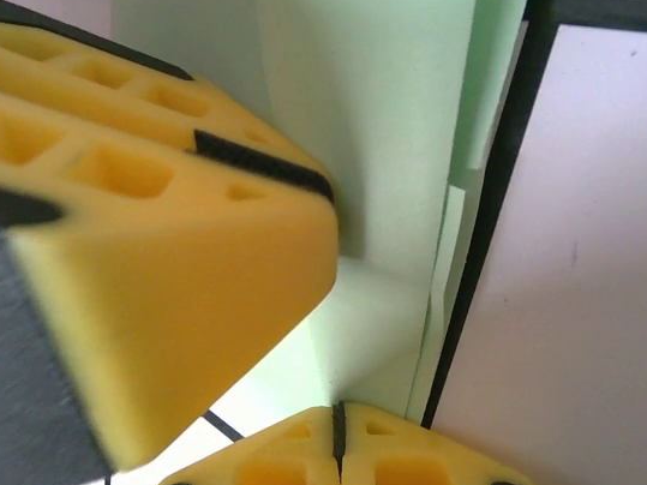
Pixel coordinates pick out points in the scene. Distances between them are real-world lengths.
| line length the spot at pixel (475,365) to the spot at pixel (421,415) | 0.6 inches |
| the spot at pixel (475,365) observed depth | 3.0 inches |
| camera depth of the spot at pixel (421,415) | 3.3 inches |
| the paper located at (367,109) range from camera | 3.0 inches |
| the spot at pixel (496,359) z-depth | 2.9 inches |
| lens-to-spot at pixel (616,467) distance | 2.6 inches |
